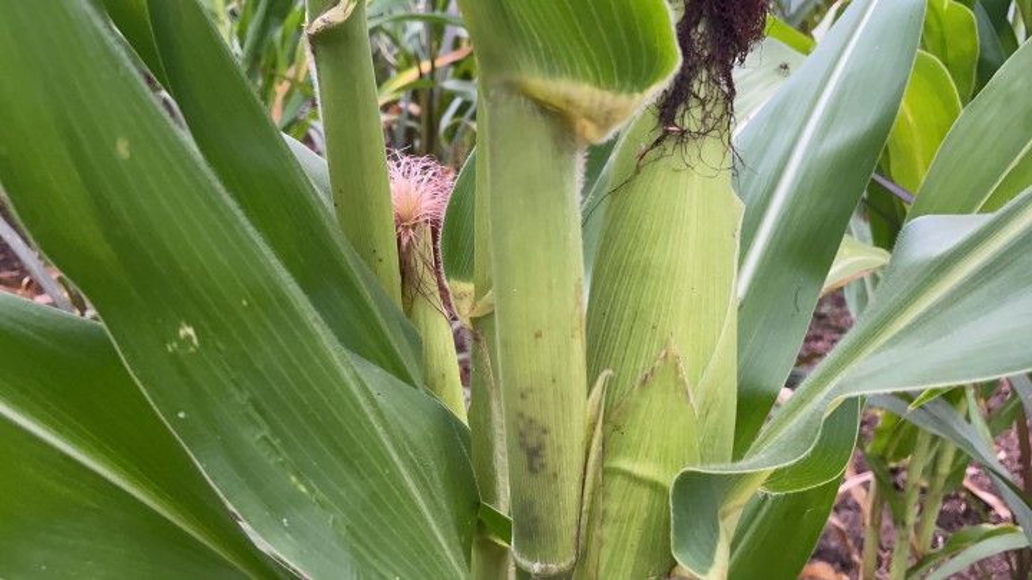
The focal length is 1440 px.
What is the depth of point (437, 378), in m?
0.636
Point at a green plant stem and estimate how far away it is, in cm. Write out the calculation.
Location: (538, 324)
Endpoints: (521, 96), (551, 573)
Apparent span = sqrt((551 - 521)^2 + (573 - 96)^2) = 478 px
Real span ≈ 16.0 cm
Depth = focal length * real span / apparent span = 1440 * 16.0 / 478 = 48.2 cm
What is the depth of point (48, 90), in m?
0.436
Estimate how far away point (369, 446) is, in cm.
51.1
